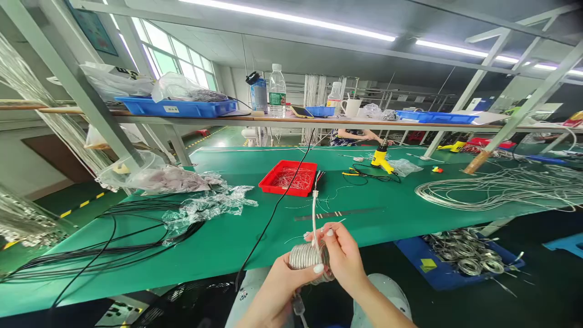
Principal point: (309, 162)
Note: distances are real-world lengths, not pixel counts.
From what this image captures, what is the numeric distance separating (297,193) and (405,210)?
509 mm

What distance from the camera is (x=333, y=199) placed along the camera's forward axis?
2.264 ft

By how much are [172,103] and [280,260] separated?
598 mm

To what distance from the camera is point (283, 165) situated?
0.979m

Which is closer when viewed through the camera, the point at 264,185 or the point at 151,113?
the point at 151,113

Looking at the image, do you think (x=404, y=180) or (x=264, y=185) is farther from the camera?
(x=404, y=180)

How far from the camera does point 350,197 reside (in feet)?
2.364

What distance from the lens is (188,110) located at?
44.4 cm

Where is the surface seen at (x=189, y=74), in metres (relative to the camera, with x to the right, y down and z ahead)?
(-3.178, -3.077, 3.872)

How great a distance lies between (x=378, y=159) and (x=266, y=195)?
84.6 centimetres

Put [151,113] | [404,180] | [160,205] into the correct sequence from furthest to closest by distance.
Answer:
[404,180] → [160,205] → [151,113]

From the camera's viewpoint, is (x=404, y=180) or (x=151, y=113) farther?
(x=404, y=180)

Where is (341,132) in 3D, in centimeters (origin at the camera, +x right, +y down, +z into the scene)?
(34.7, -43.8, 158.8)

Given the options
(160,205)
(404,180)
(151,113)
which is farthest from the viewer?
(404,180)

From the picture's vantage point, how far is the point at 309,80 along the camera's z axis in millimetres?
2218

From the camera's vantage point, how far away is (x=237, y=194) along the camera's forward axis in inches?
26.44

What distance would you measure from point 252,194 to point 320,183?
36.4 cm

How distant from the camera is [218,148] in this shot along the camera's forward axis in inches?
50.23

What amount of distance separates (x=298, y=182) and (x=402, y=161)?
92.2 centimetres

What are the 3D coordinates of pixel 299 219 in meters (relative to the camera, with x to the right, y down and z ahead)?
(-0.038, 0.283, 0.556)

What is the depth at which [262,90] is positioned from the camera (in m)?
0.613

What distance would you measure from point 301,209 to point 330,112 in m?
0.585

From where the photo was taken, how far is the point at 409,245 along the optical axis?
110.3cm
